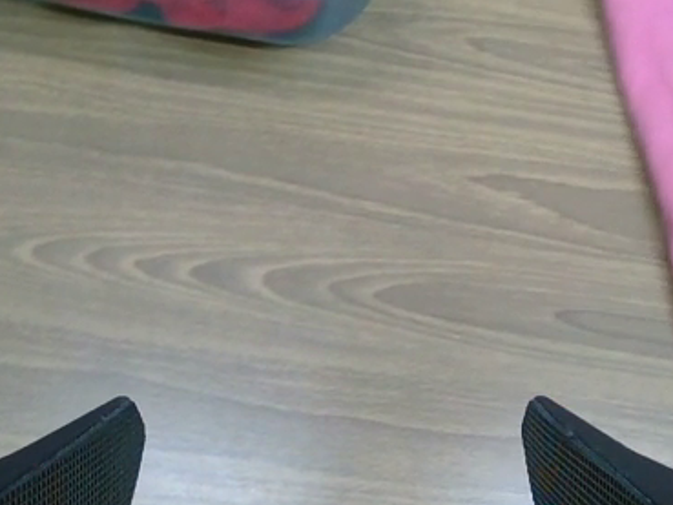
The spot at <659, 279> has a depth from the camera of 38.2 cm.
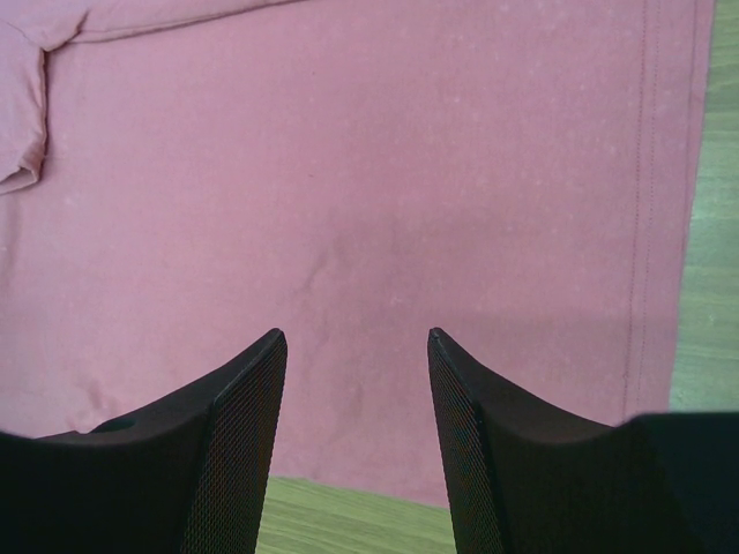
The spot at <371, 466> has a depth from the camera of 28.0 cm.
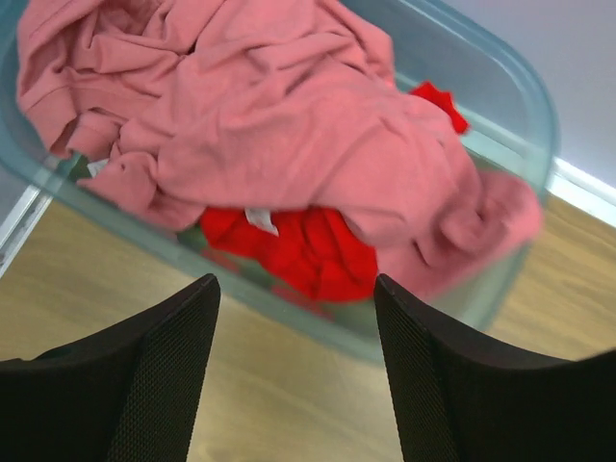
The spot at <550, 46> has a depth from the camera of 26.0 cm.
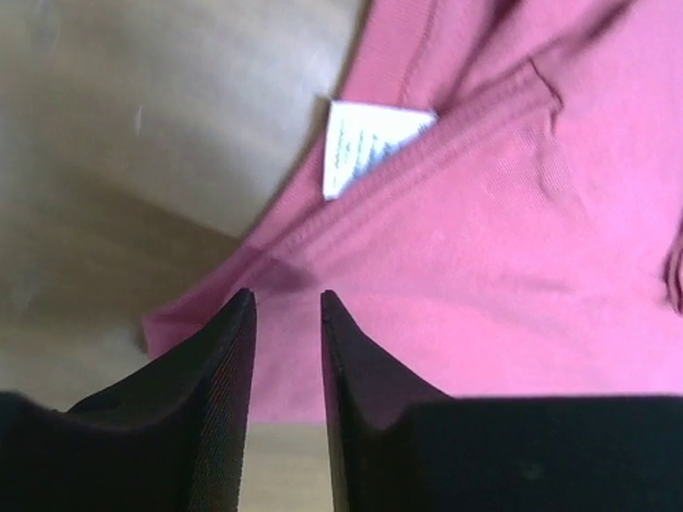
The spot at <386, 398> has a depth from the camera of 7.7 cm.
